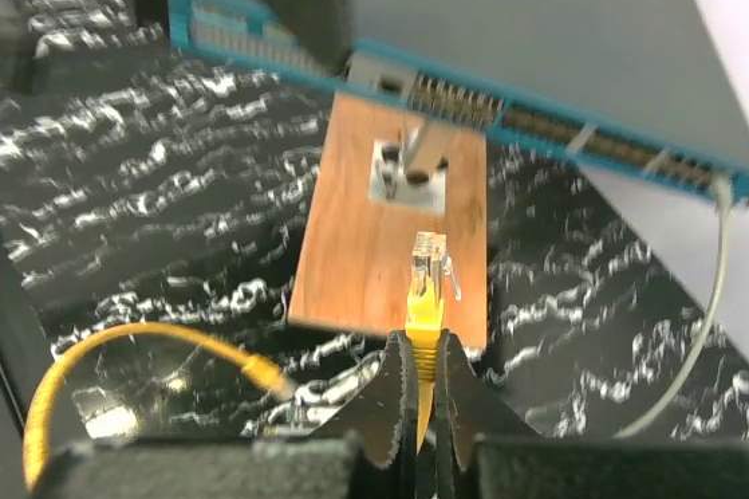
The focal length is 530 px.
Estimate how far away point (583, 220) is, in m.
0.75
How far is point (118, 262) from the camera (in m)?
0.54
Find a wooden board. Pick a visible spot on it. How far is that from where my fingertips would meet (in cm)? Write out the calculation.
Where the fingertips would meet: pixel (427, 345), depth ≈ 14.9 cm
Wooden board: pixel (353, 278), depth ≈ 59.4 cm
Ahead = object depth - fingertip depth = 59.4 - 14.9 = 44.5 cm
Right of the fingertips ≈ -9.0 cm
Down from the fingertips ≈ -1.7 cm
Distance = sqrt(ahead^2 + right^2 + down^2) = sqrt(44.5^2 + (-9.0)^2 + (-1.7)^2) = 45.4 cm
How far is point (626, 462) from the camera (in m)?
0.03
